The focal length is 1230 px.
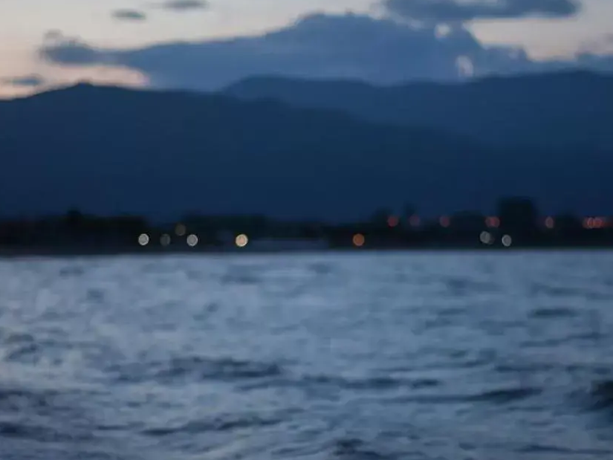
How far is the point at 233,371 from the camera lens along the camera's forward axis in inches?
850

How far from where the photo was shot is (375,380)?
2046 cm

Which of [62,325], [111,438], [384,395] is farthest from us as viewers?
[62,325]

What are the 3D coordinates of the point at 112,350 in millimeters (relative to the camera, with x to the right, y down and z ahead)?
(-4155, 2584, 26163)

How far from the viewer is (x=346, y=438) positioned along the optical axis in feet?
44.8

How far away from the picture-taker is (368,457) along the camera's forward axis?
40.2 feet

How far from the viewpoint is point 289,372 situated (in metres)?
21.8

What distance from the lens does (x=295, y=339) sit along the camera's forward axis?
101 feet

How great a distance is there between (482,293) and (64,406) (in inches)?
1758

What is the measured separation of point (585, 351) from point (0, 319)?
726 inches

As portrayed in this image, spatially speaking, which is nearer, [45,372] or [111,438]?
[111,438]

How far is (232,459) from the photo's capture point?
40.9ft

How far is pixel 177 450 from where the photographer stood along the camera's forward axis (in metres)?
13.1

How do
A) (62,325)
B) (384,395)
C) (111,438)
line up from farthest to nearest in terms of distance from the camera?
(62,325), (384,395), (111,438)

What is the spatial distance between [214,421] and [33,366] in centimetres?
787

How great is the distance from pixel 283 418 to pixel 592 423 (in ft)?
12.6

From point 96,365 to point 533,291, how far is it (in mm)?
39639

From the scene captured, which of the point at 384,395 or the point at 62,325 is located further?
the point at 62,325

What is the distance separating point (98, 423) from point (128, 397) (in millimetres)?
2797

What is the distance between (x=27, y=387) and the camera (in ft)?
60.8

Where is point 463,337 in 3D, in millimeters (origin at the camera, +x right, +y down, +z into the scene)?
(3815, 2629, 29768)

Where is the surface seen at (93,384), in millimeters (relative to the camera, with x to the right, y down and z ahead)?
(-3404, 2479, 19540)
